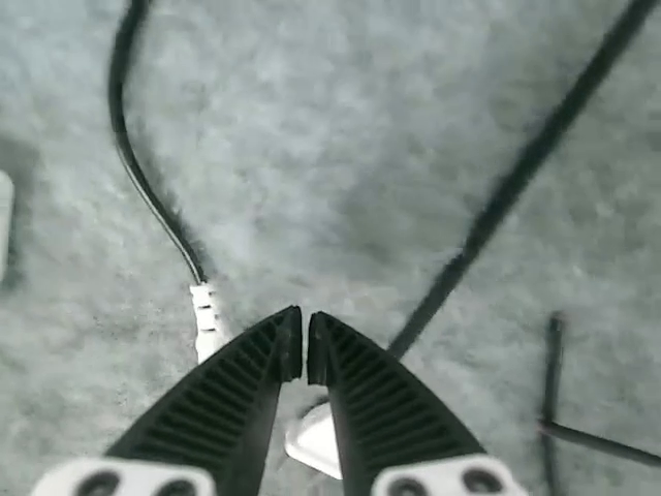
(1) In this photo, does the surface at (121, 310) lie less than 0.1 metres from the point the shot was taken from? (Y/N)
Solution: N
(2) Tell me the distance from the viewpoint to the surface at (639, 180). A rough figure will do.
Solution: Maybe 14 centimetres.
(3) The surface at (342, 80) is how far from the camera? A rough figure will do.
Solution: Approximately 13 centimetres.
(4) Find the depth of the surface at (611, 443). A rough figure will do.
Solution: Roughly 17 centimetres from the viewpoint.
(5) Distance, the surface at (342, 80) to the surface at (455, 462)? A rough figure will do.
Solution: It's about 10 centimetres.
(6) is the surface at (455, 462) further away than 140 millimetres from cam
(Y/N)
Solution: N
